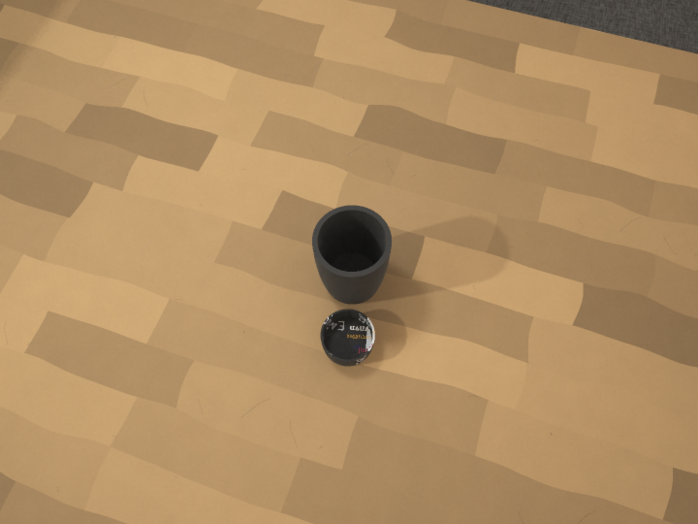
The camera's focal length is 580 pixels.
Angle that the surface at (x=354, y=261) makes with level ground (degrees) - 0 deg
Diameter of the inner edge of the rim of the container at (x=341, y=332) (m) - 0.038 metres
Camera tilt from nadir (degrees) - 24 deg
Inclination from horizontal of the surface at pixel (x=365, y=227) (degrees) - 88 deg
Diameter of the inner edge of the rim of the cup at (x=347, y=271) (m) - 0.049 metres
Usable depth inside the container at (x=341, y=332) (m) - 0.014 metres
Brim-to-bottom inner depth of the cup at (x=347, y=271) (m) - 0.064 metres
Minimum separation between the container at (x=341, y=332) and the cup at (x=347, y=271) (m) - 0.007 metres
